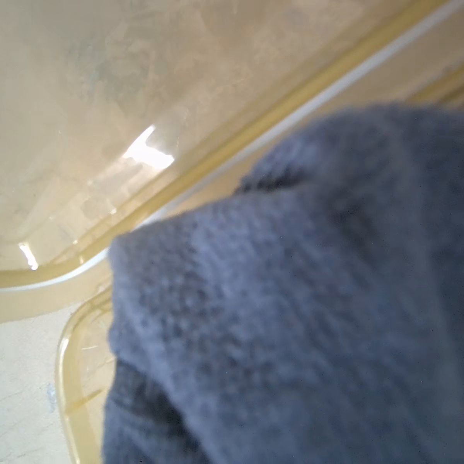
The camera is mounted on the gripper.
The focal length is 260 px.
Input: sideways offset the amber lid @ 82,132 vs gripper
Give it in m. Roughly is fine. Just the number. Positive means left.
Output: 0.08
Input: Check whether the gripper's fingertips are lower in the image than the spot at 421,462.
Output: no
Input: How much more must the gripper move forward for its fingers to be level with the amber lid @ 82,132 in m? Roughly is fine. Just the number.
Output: 0.12
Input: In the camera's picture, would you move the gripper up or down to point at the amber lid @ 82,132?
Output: up
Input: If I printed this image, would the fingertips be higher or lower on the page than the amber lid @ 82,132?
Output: lower
